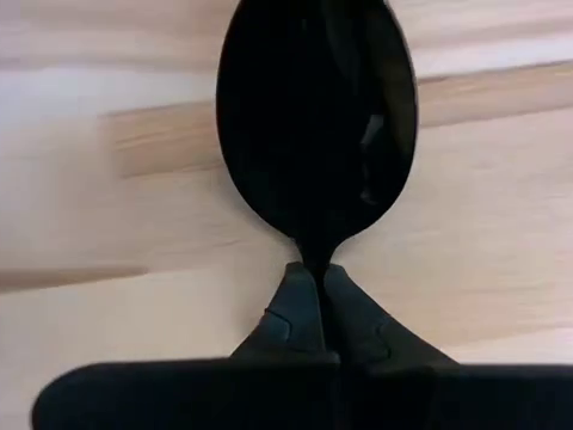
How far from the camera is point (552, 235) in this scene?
13.0 centimetres

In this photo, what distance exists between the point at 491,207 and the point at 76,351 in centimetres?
14.2

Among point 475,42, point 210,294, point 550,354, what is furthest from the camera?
point 550,354

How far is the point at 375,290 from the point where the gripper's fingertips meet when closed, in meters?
0.029

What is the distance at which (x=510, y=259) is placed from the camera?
13.2 cm

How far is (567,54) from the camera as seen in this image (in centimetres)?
10.3

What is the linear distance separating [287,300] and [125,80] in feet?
0.211

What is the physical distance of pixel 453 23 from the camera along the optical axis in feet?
0.316

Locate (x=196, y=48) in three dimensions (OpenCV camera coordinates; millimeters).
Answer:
(-21, -39, 92)

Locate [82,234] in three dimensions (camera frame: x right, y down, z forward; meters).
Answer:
(-0.057, 0.006, 0.109)

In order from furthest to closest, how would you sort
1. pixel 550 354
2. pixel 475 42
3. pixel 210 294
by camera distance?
pixel 550 354 → pixel 210 294 → pixel 475 42

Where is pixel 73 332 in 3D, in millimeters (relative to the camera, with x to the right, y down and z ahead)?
(-68, 38, 123)

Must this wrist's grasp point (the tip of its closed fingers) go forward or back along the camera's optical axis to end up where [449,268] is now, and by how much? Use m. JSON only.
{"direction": "forward", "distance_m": 0.021}

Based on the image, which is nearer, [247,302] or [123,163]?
[123,163]

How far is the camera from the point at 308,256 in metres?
0.108

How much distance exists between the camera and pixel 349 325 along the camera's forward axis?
7.4 cm

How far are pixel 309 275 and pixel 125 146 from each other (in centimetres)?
5.8

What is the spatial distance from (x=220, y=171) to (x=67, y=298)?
0.062 meters

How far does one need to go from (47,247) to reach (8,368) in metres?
0.050

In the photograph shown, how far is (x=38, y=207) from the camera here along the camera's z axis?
4.08 inches

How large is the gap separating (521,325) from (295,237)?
0.104 metres

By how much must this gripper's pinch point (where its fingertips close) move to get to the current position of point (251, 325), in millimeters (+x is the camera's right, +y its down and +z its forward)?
(-23, 17, 21)

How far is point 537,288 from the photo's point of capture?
140 mm

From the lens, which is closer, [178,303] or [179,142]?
[179,142]

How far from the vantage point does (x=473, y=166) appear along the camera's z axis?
115 millimetres

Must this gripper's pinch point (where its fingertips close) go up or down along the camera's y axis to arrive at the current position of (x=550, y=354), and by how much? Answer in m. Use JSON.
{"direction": "down", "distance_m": 0.038}

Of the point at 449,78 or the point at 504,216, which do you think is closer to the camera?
the point at 449,78
